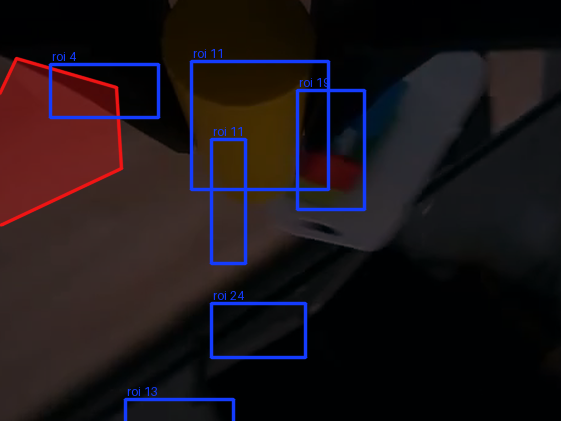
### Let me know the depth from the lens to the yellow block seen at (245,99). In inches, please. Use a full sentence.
The depth of the yellow block seen at (245,99) is 2.6 inches.

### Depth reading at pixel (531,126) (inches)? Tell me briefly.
Pixel (531,126) lies at roughly 75.2 inches from the camera.

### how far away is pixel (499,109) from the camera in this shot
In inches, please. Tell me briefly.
The distance between the lens and pixel (499,109) is 18.8 inches.

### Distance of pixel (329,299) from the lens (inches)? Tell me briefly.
The camera is separated from pixel (329,299) by 70.9 inches.

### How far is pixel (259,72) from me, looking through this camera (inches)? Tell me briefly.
The scene depth at pixel (259,72) is 2.6 inches.

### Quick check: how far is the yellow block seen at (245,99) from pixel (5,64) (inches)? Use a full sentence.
The distance of the yellow block seen at (245,99) from pixel (5,64) is about 10.4 inches.

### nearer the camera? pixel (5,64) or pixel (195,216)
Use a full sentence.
Between pixel (5,64) and pixel (195,216), the lens is nearest to pixel (5,64).

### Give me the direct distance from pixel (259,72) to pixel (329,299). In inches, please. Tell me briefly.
The distance from pixel (259,72) to pixel (329,299) is 70.9 inches.

